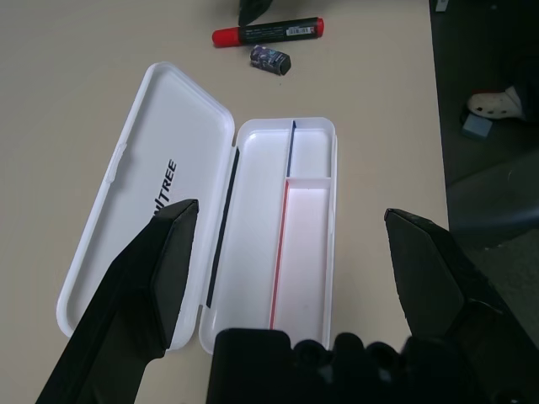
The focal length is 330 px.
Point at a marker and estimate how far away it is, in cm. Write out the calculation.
Pixel: (307, 29)
Endpoints: (212, 39), (323, 26)
Size in pixels = √((323 − 212)² + (39 − 26)²) = 112 px
Real size ≈ 12.3 cm
Depth = focal length × real size / size in pixels = 330 × 12.3 / 112 = 36.2 cm
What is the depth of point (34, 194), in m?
0.327
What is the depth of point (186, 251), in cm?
10.6
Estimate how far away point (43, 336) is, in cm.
25.7
